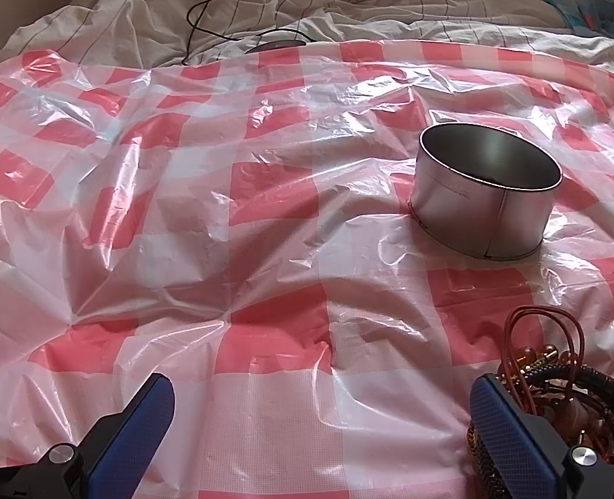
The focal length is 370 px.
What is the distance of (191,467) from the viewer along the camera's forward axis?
126 millimetres

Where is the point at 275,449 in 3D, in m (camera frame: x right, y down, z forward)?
(-0.013, 0.080, 0.133)

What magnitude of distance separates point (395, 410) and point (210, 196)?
0.170 metres

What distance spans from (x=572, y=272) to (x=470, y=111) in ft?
0.754

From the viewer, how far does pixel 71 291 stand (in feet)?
0.671

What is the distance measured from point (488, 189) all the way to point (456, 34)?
1.850 feet

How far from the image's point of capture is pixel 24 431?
0.119m

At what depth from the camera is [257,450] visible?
13.3cm

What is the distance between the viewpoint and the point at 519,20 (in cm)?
66.4

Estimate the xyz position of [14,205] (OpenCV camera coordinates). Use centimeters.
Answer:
(-19.7, -3.4, 19.0)

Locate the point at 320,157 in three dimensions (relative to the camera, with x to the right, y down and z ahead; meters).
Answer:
(0.010, -0.068, 0.267)

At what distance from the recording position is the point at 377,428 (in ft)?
0.460

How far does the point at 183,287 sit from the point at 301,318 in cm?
7.0

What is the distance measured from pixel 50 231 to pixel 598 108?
0.648 meters

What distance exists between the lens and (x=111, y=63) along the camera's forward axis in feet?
1.623

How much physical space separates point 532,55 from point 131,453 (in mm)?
623

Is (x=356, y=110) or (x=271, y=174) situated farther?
(x=356, y=110)

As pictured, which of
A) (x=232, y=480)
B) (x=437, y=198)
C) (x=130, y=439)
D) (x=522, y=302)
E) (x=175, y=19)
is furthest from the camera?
(x=175, y=19)

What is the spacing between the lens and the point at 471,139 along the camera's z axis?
0.816ft

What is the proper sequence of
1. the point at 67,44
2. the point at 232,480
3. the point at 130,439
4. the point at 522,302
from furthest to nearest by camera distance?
the point at 67,44 > the point at 522,302 > the point at 232,480 > the point at 130,439

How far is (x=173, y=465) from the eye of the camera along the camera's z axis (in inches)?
4.99

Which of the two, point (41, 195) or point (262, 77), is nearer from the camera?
point (41, 195)

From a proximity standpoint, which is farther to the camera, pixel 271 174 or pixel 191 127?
pixel 191 127
